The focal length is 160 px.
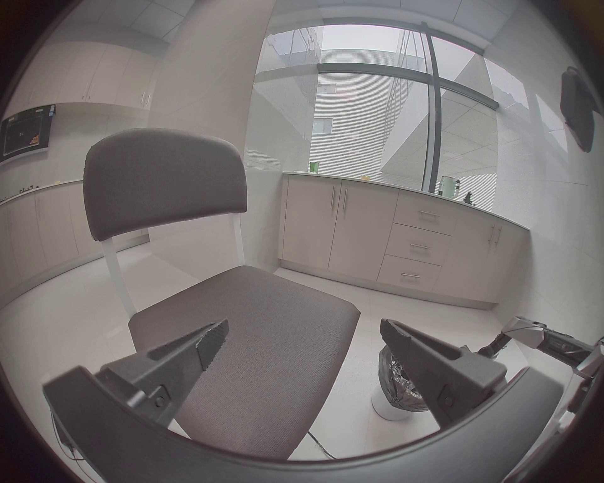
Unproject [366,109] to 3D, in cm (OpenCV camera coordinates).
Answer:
(63.6, -129.7, 125.6)

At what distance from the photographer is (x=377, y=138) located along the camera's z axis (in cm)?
137.5

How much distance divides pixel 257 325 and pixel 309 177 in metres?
0.999

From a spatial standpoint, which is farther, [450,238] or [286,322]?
[450,238]

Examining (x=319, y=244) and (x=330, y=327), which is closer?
(x=330, y=327)

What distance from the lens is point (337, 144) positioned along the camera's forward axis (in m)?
1.507

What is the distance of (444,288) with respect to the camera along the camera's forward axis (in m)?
0.955

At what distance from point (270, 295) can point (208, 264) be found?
75.0cm

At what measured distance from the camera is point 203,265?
36.11 inches

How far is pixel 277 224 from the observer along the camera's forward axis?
120.6 centimetres

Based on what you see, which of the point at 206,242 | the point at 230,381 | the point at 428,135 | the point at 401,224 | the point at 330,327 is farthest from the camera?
the point at 428,135

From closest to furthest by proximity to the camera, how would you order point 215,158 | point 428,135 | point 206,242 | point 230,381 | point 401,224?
1. point 230,381
2. point 215,158
3. point 206,242
4. point 401,224
5. point 428,135

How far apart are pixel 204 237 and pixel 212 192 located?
0.577 metres

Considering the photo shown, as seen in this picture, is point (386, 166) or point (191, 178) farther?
point (386, 166)

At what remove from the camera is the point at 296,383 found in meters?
0.177

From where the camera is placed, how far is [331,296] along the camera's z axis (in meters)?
0.386

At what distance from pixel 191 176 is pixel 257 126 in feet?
1.964

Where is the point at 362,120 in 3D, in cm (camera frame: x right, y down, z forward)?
(62.5, -124.5, 136.6)

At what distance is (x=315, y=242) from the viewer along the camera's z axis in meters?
1.191

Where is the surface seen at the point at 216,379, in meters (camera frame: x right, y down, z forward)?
(-0.112, 0.183, 0.161)

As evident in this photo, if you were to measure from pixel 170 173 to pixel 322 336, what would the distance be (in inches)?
16.86

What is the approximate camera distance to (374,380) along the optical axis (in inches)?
20.59

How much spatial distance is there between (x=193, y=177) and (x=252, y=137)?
54.1 centimetres
